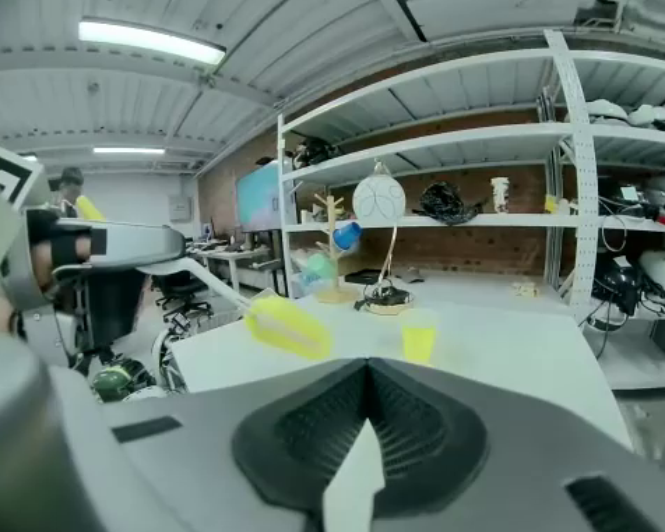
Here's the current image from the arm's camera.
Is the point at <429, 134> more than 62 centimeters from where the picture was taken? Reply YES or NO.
YES

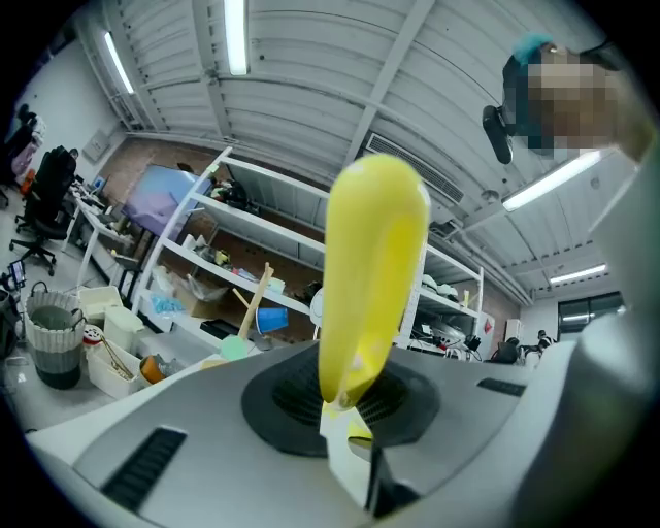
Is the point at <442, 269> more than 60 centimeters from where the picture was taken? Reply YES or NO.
YES

